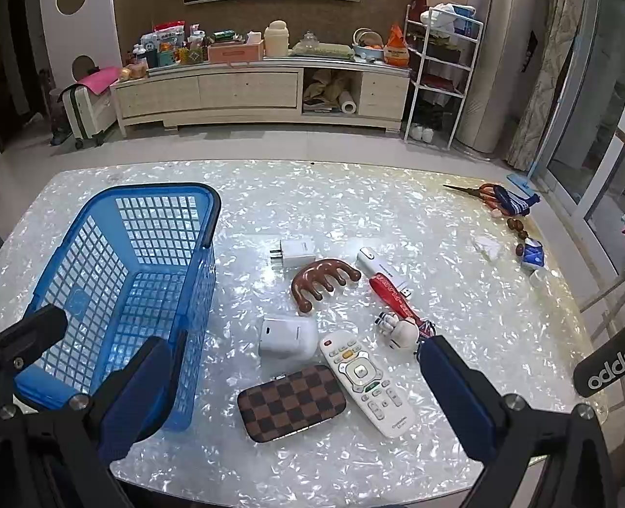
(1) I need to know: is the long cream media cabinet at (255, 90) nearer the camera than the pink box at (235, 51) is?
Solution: no
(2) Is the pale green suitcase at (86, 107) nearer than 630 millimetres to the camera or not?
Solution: no
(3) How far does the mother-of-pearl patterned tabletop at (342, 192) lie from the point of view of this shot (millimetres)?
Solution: I'd estimate 544 millimetres.
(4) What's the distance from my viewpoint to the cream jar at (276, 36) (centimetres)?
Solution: Around 127.1 centimetres.
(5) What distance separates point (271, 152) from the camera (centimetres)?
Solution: Point (271, 152) sits about 147.4 centimetres away.
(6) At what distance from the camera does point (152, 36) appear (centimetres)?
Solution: Around 128.2 centimetres.
